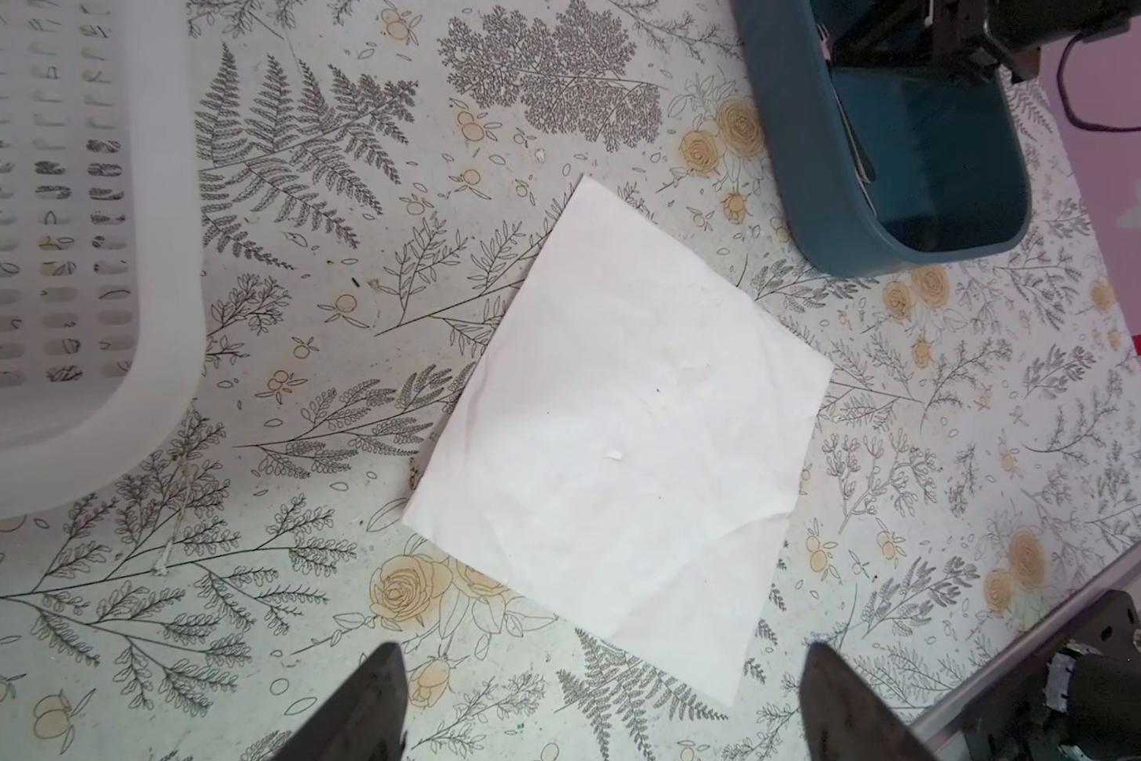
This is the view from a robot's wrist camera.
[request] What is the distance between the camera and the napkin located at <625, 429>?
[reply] 28.2 centimeters
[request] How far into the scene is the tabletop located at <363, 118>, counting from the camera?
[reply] 26.0 centimeters
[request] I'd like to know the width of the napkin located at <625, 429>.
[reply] 19.4 centimeters
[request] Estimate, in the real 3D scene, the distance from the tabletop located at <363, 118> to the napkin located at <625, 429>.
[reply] 19.6 centimeters
